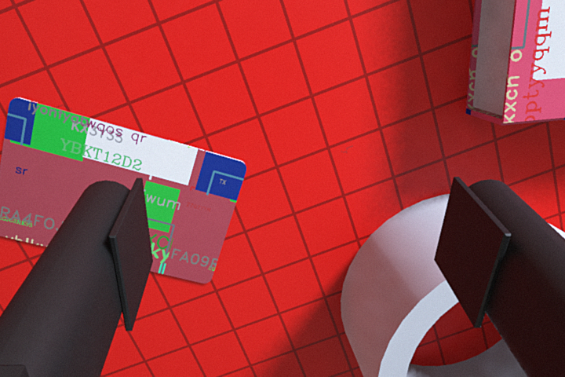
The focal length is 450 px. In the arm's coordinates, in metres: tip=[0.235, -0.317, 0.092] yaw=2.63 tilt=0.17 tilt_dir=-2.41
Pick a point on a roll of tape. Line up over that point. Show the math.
Roll of tape: at (410, 299)
Going straight down, the gripper lands at: (263, 138)
Offset right in the picture ≈ 0.043 m
Offset up in the picture ≈ -0.042 m
Picture right, in the arm's axes = (cos(yaw), sin(yaw)) = (cos(2.63), sin(2.63)) = (-0.872, 0.490)
Picture up, in the arm's axes = (-sin(yaw), cos(yaw)) = (-0.490, -0.872)
Move = offset right · picture right + offset up · picture up = 0.043 · (-0.872, 0.490) + (-0.042) · (-0.490, -0.872) = (-0.017, 0.058) m
New position = tip + move = (0.235, -0.317) + (-0.017, 0.058) = (0.218, -0.259) m
Length of the move = √((-0.017)² + 0.058²) = 0.060 m
Lined up to begin with (within 0.02 m)? 0.060 ≥ 0.02, so no
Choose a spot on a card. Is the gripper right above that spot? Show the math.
Card: at (102, 150)
Going straight down, the gripper lands at: (263, 138)
Offset right in the picture ≈ -0.059 m
Offset up in the picture ≈ -0.003 m
Picture right, in the arm's axes = (cos(yaw), sin(yaw)) = (cos(2.63), sin(2.63)) = (-0.872, 0.490)
Picture up, in the arm's axes = (-sin(yaw), cos(yaw)) = (-0.490, -0.872)
Move = offset right · picture right + offset up · picture up = -0.059 · (-0.872, 0.490) + (-0.003) · (-0.490, -0.872) = (0.053, -0.026) m
New position = tip + move = (0.235, -0.317) + (0.053, -0.026) = (0.288, -0.343) m
Length of the move = √(0.053² + (-0.026)²) = 0.059 m
Lined up (within 0.02 m)? 0.059 ≥ 0.02, so no
